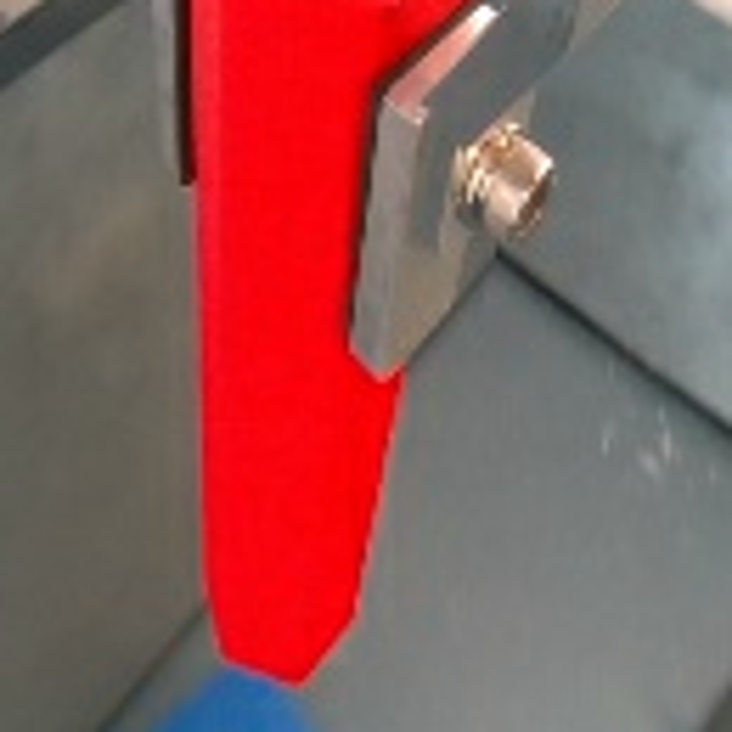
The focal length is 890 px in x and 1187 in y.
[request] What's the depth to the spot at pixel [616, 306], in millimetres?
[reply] 556
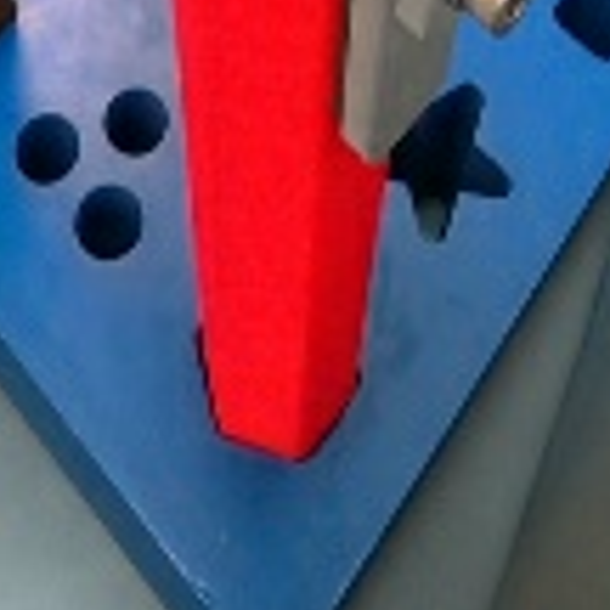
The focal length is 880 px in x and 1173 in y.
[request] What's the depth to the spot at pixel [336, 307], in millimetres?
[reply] 180
